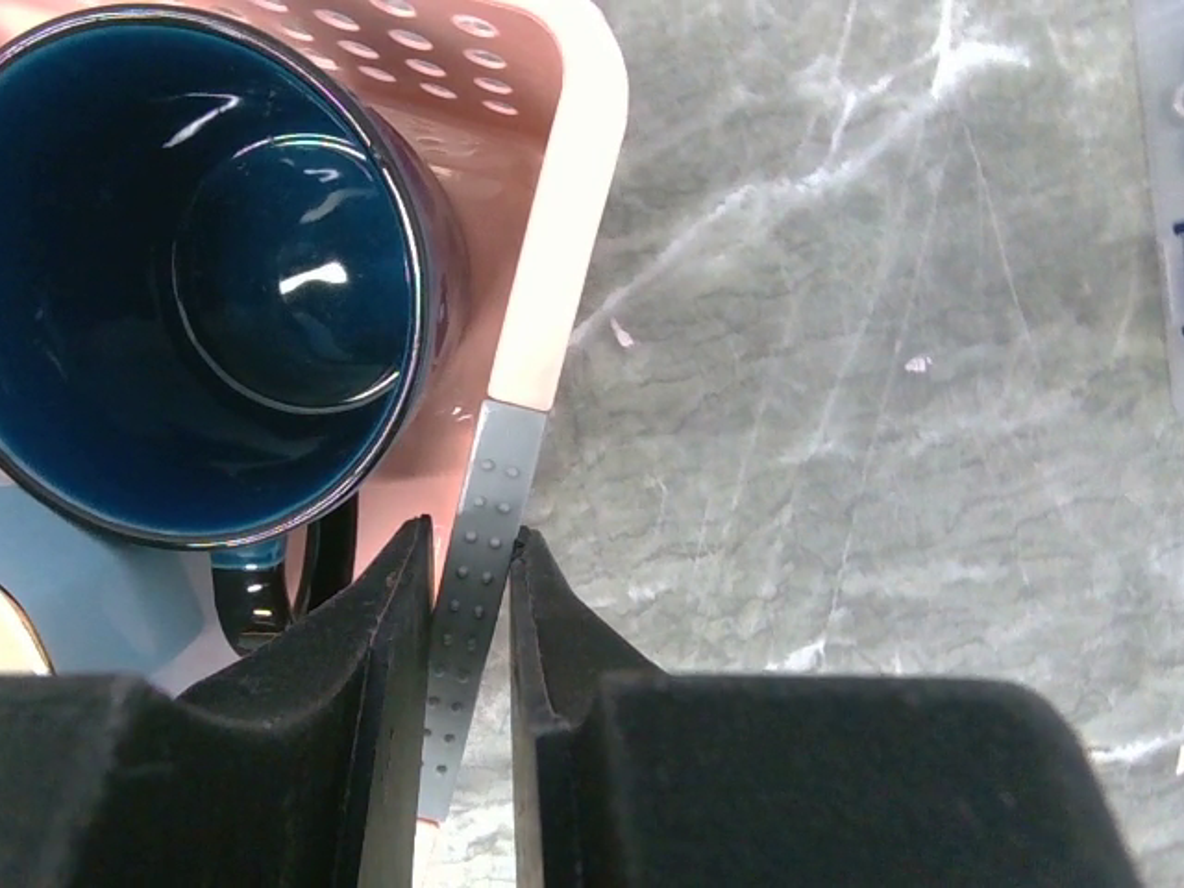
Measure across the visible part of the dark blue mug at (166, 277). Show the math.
Physical size ≈ 8.4 cm
Opposite edges: (16, 478), (320, 73)
Apparent size = √((320 - 16)² + (478 - 73)²) = 506 px
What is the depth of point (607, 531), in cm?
22.2
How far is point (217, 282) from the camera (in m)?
0.200
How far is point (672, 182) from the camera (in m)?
0.208
